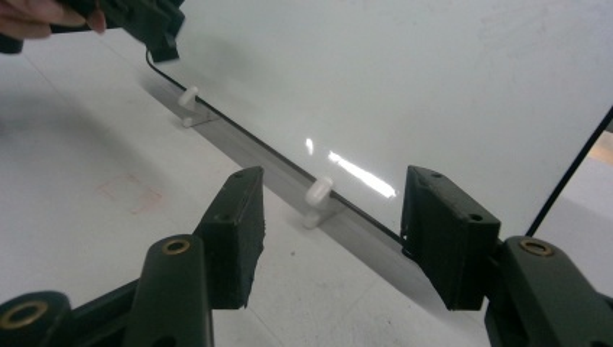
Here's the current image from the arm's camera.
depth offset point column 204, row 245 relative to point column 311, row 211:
-160 mm.
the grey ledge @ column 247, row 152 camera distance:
290 mm.
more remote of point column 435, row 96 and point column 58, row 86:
Point column 58, row 86.
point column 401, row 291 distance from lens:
199 mm.
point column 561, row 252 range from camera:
64 mm.
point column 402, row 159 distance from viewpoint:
207 mm.
